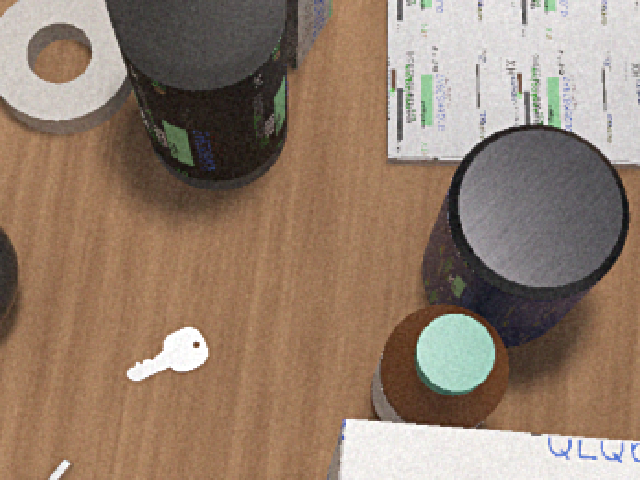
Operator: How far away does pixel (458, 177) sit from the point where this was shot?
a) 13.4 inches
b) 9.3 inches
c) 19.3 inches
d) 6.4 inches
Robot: c) 19.3 inches
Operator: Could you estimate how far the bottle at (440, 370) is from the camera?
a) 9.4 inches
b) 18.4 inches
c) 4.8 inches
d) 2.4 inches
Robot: b) 18.4 inches
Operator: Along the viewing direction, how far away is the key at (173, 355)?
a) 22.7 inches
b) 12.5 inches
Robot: a) 22.7 inches
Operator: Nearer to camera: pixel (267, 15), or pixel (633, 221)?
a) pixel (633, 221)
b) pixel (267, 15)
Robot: b) pixel (267, 15)
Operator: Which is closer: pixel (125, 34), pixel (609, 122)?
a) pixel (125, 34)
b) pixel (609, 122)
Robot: a) pixel (125, 34)
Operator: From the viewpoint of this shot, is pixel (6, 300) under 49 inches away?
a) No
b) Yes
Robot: b) Yes
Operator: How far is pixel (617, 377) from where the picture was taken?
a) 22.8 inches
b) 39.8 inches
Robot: a) 22.8 inches
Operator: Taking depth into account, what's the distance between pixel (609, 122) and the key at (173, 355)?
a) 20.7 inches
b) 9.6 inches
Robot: b) 9.6 inches
